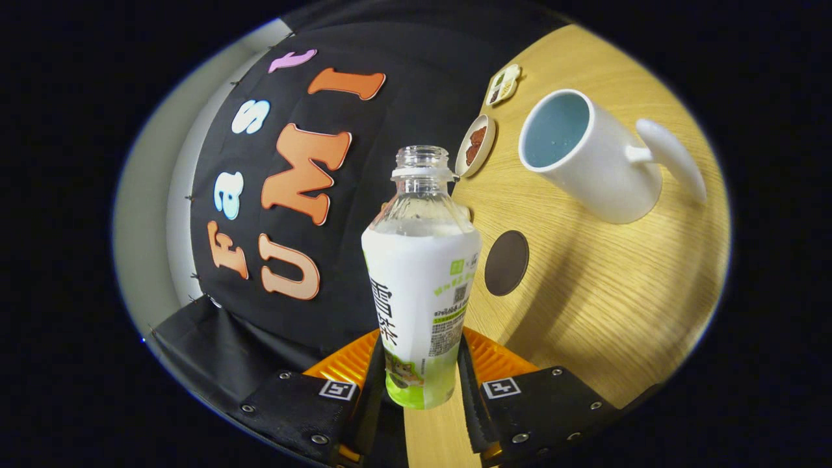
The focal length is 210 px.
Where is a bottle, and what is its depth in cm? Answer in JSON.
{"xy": [421, 279], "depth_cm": 8.4}
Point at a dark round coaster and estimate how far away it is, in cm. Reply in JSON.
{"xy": [506, 262], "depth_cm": 29.7}
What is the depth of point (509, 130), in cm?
37.4
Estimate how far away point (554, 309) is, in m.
0.192
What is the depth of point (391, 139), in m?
0.608
